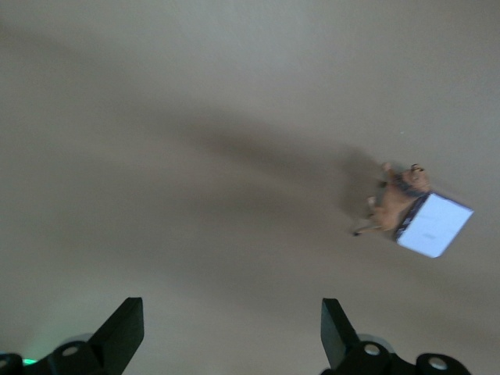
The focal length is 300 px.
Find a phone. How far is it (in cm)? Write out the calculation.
Pixel: (433, 225)
Endpoints: (411, 249), (449, 199)
Size in pixels = sqrt((449 - 411)^2 + (249 - 199)^2) = 63 px
Real size: about 8.5 cm
Depth = focal length * real size / size in pixels = 300 * 8.5 / 63 = 40.5 cm
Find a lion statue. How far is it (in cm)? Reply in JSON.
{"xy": [394, 200], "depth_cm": 36.4}
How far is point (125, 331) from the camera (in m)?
0.129
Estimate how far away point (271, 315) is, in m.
0.493
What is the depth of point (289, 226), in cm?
43.0
